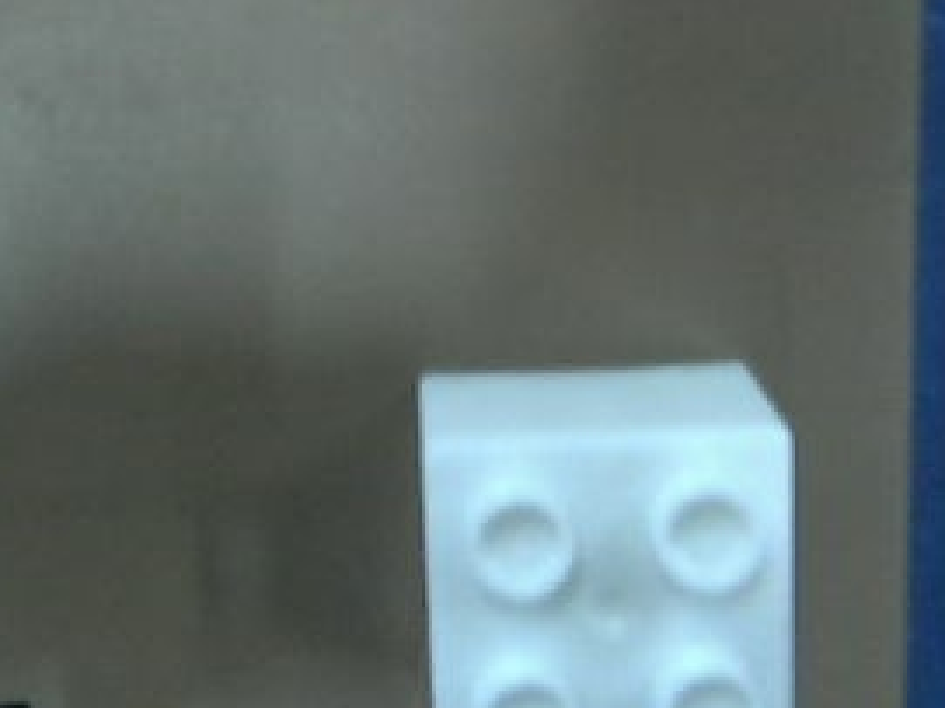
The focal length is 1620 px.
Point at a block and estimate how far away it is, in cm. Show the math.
Location: (611, 580)
Edges: (428, 585), (794, 569)
Apparent size = sqrt((794 - 428)^2 + (585 - 569)^2) = 366 px
Physical size: about 3.3 cm
Depth = focal length * physical size / apparent size = 1620 * 3.3 / 366 = 14.6 cm
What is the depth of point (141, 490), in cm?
16.7
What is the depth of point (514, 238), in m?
0.164
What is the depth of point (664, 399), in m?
0.156
